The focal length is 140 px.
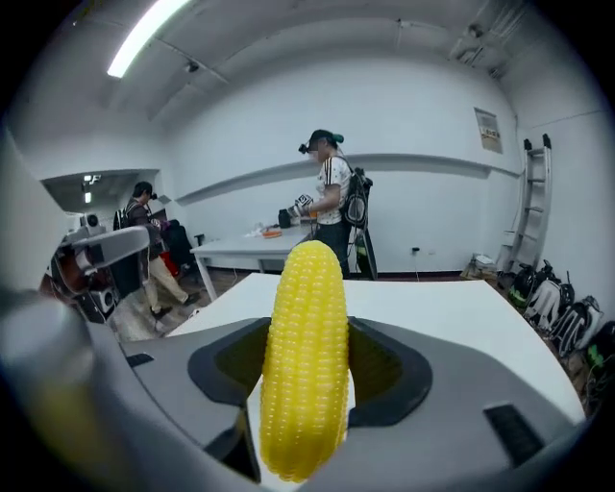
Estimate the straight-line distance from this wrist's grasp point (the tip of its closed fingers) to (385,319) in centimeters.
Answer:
28.0

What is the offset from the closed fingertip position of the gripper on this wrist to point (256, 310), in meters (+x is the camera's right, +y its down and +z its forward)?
(-0.131, 0.115, 0.247)

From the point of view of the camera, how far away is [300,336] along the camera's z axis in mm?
79

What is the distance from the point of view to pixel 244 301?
39.1 cm

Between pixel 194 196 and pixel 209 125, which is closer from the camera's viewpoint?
pixel 209 125

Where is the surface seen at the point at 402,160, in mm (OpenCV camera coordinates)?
(1005, -928, 1264)

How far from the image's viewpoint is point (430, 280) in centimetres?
145.5

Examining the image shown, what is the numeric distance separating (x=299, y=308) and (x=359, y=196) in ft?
3.095

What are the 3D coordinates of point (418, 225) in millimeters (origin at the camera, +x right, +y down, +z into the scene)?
(1263, -253, 1426)

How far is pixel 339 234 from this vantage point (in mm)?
1022

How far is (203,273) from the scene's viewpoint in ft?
3.907

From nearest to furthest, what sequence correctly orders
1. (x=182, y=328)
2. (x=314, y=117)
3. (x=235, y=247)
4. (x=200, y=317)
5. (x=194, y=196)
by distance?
(x=182, y=328), (x=200, y=317), (x=235, y=247), (x=314, y=117), (x=194, y=196)

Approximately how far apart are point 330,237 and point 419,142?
4.612 feet

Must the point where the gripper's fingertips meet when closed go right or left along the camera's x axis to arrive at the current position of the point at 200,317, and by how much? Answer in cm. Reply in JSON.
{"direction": "left", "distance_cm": 28.5}

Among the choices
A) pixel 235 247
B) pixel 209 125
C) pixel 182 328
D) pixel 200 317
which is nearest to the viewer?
pixel 182 328

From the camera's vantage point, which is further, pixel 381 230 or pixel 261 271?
pixel 261 271

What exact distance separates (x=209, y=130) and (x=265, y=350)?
2.725 meters

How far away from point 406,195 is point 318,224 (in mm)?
1126

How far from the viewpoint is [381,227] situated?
155.8cm

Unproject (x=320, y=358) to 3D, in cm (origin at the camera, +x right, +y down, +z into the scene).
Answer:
(0.7, 6.6, 7.4)

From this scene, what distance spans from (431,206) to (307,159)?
1.495m

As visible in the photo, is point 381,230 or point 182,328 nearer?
point 182,328

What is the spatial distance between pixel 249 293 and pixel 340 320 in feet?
1.340

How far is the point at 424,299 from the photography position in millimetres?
317

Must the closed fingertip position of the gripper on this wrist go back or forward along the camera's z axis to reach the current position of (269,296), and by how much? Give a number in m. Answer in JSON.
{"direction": "forward", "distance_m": 0.308}

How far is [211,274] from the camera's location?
92.22 inches

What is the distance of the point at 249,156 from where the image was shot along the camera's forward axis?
157.5cm
